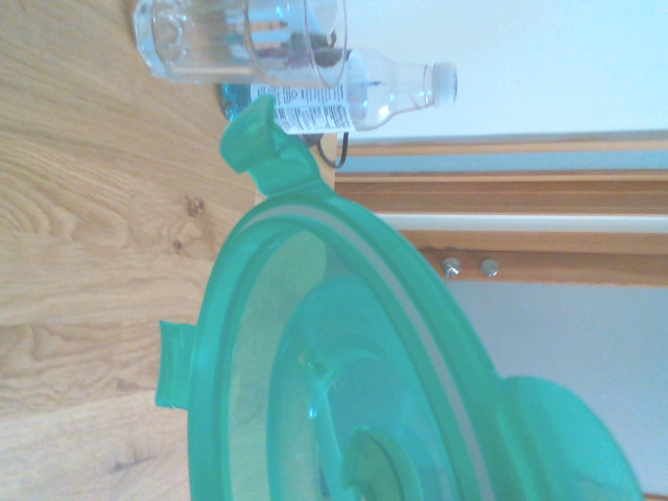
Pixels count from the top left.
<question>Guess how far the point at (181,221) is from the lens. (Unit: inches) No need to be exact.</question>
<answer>20 inches</answer>
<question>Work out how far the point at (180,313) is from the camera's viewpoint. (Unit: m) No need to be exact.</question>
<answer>0.52 meters</answer>
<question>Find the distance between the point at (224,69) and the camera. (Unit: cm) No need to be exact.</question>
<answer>46 centimeters</answer>
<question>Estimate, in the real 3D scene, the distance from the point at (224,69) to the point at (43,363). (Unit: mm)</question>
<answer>234 millimeters</answer>
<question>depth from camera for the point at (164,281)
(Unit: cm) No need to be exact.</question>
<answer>50 centimeters</answer>
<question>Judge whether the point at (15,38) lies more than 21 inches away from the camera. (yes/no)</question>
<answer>no</answer>
